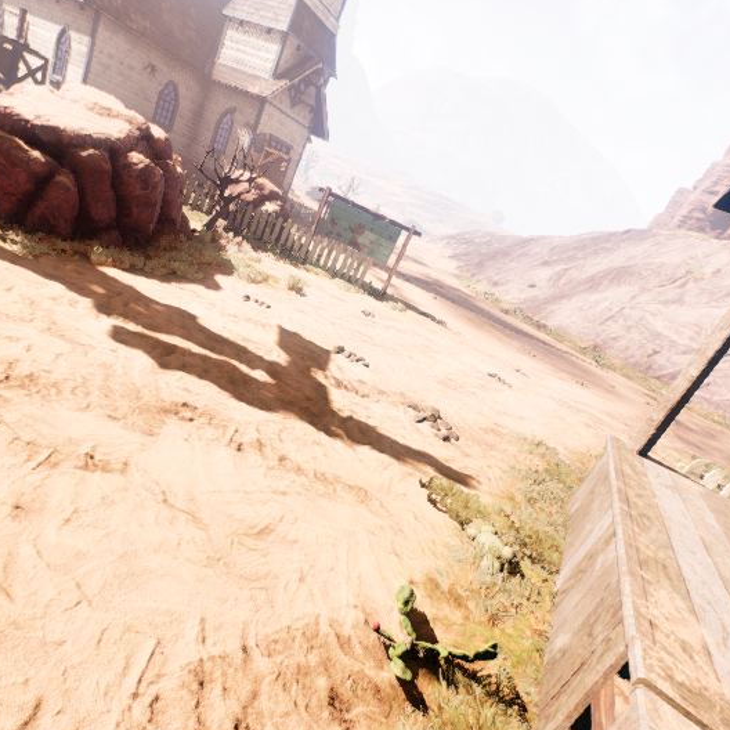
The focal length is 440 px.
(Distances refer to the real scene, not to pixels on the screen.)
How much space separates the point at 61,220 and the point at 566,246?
60.1 m

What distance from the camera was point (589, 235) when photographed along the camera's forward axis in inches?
2408

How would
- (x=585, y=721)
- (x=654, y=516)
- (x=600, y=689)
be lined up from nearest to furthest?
1. (x=600, y=689)
2. (x=585, y=721)
3. (x=654, y=516)

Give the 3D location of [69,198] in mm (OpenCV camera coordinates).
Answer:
(-4040, -2274, 5801)

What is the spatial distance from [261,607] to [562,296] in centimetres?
4264

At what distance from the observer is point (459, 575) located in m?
3.34

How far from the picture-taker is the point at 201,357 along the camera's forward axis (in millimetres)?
4706

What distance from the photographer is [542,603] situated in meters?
3.39

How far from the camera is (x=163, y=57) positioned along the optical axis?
20143 millimetres

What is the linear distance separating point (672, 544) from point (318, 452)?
265cm

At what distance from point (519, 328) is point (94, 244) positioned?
2408cm

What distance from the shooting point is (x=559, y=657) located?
2723 millimetres

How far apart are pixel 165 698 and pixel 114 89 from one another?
24353mm

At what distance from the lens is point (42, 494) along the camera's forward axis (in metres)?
2.33

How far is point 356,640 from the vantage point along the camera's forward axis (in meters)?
2.42

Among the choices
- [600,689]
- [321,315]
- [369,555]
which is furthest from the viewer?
[321,315]

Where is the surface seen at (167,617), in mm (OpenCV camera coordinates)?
(-945, 1204, 2046)

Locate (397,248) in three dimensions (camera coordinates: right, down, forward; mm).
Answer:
(3863, -14548, 55591)

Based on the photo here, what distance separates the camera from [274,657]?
6.99 feet

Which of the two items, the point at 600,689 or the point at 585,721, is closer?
the point at 600,689

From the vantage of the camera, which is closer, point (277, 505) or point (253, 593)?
point (253, 593)

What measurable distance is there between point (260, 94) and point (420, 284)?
12404 millimetres

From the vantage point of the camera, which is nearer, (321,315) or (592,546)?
(592,546)
